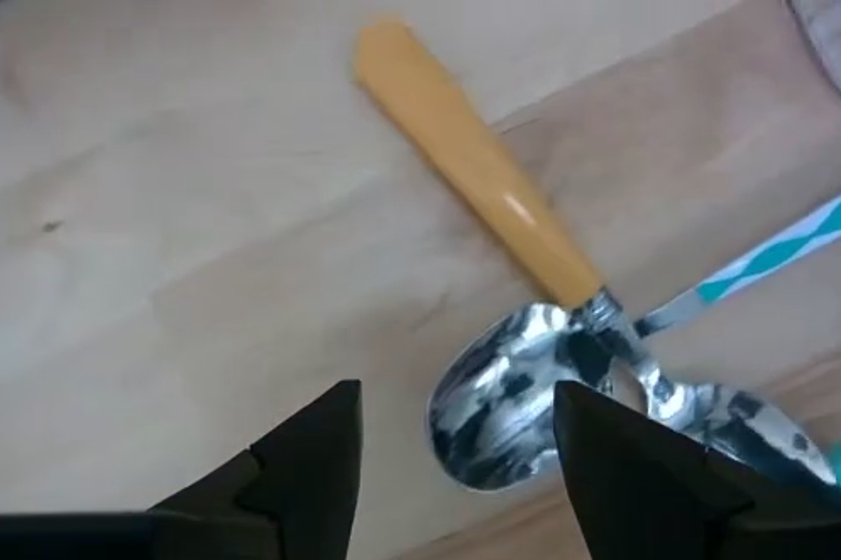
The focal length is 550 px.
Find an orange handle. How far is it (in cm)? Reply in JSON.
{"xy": [405, 76], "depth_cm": 15.5}
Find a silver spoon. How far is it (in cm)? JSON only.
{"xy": [738, 423], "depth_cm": 15.1}
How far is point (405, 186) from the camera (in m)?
0.157
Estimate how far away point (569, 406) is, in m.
0.097
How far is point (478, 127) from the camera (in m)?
0.154
